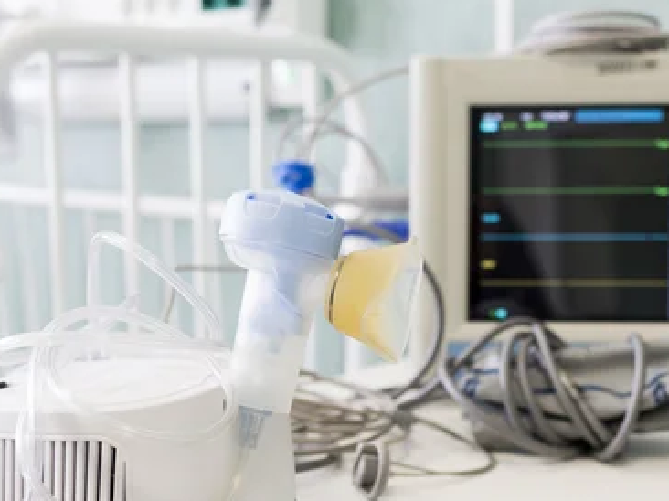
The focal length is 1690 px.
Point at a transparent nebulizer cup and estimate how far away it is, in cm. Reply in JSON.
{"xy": [304, 286], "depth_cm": 89.7}
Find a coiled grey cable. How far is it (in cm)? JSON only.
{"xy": [523, 394], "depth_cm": 116.8}
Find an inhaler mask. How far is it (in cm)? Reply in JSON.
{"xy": [375, 297], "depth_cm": 89.4}
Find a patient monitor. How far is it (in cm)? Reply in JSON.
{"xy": [635, 202], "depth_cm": 133.8}
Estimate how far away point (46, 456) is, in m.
0.862
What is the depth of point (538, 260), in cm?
134.9
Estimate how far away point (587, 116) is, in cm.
133.4
